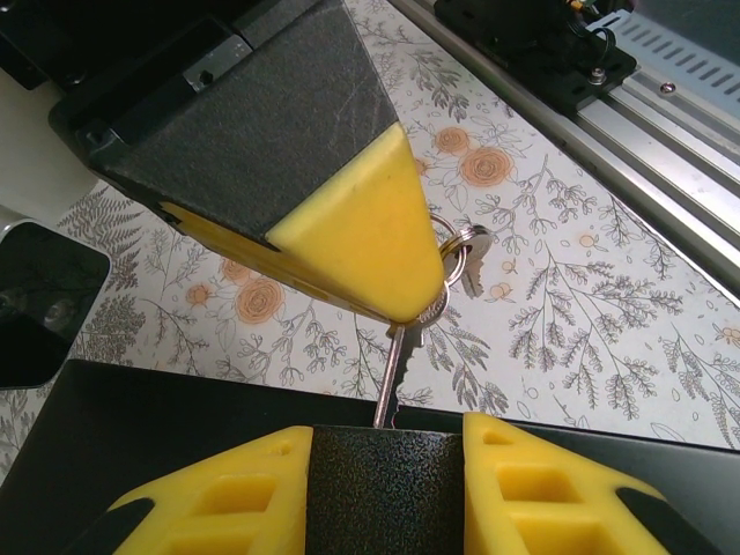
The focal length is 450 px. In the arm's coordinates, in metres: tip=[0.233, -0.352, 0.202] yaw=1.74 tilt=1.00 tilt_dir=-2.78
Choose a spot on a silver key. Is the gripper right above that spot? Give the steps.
Silver key: pixel (393, 372)
Where the gripper would land: (382, 443)
Gap right in the image ≈ 0.003 m
Gap up in the image ≈ 0.015 m
Image right, in the arm's axes = (cos(yaw), sin(yaw)) = (cos(1.74), sin(1.74)) = (-0.168, 0.986)
Image up, in the arm's axes = (-sin(yaw), cos(yaw)) = (-0.986, -0.168)
Move = gap right × image right + gap up × image up = 0.003 × (-0.168, 0.986) + 0.015 × (-0.986, -0.168) = (-0.015, 0.000) m
Target = tip + move = (0.233, -0.352) + (-0.015, 0.000) = (0.218, -0.352) m
Distance to move = √((-0.015)² + 0.000²) = 0.015 m
Lined up (within 0.02 m)? 0.015 < 0.02, so yes
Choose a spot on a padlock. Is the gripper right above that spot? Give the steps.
Padlock: pixel (387, 491)
Where the gripper would land: (382, 443)
Gap right in the image ≈ 0.003 m
Gap up in the image ≈ -0.010 m
Image right, in the arm's axes = (cos(yaw), sin(yaw)) = (cos(1.74), sin(1.74)) = (-0.168, 0.986)
Image up, in the arm's axes = (-sin(yaw), cos(yaw)) = (-0.986, -0.168)
Move = gap right × image right + gap up × image up = 0.003 × (-0.168, 0.986) + (-0.010) × (-0.986, -0.168) = (0.009, 0.005) m
Target = tip + move = (0.233, -0.352) + (0.009, 0.005) = (0.242, -0.347) m
Distance to move = √(0.009² + 0.005²) = 0.010 m
Lined up (within 0.02 m)? 0.010 < 0.02, so yes
